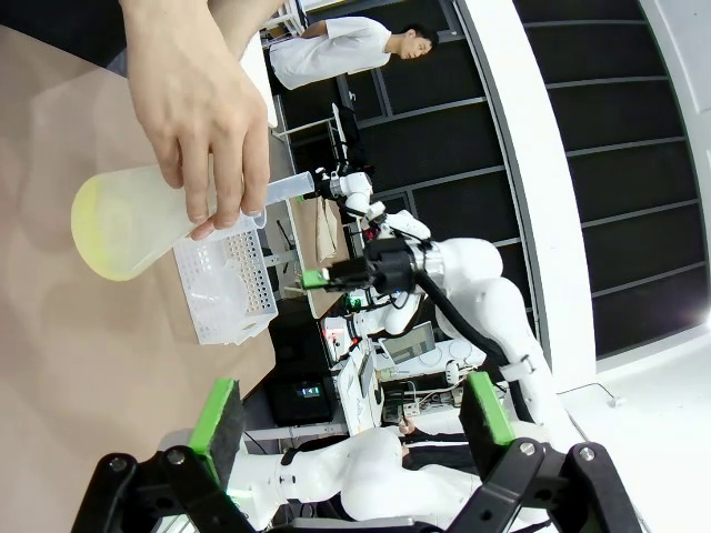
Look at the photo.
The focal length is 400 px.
Input: How far is the point at <332, 365> located from the point at <287, 369>?
Options: 0.71 metres | 0.27 metres | 0.44 metres | 1.15 metres
Output: 0.27 metres
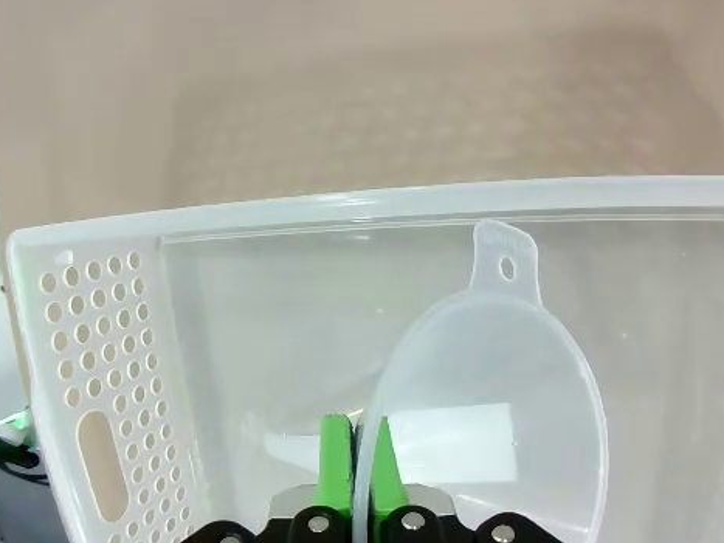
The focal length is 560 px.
Input: How far is the funnel near <507, 374> located from the point at <144, 16>?
Options: 0.22 metres | 0.14 metres
Output: 0.22 metres
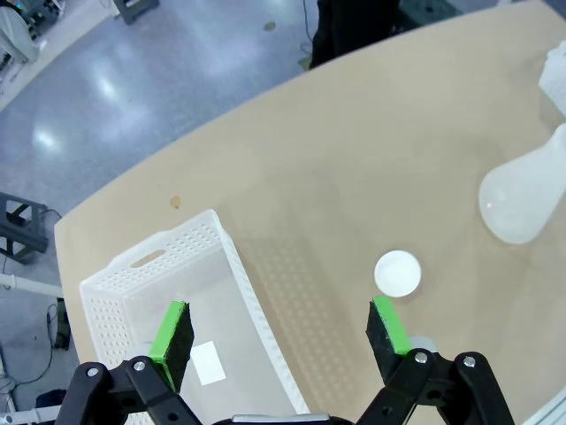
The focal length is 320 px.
Input: How far is the cap near <398, 271> located from the white slip near <207, 364>?
Options: 0.26 metres | 0.52 metres | 0.06 metres | 0.13 metres
Output: 0.26 metres
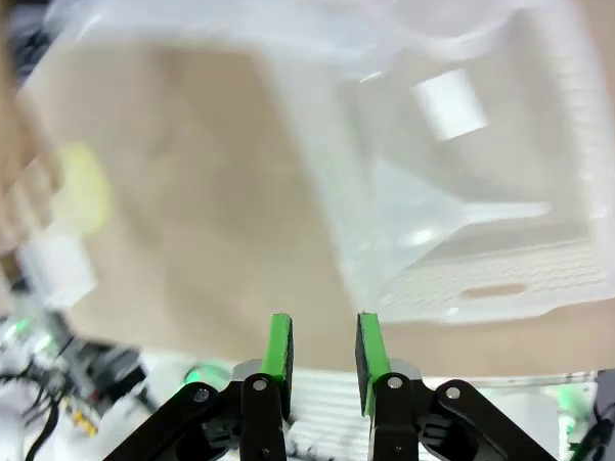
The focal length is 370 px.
Input: How far is the point at <95, 248> located from the point at <330, 290>?
Options: 0.27 metres | 0.46 metres
Output: 0.46 metres
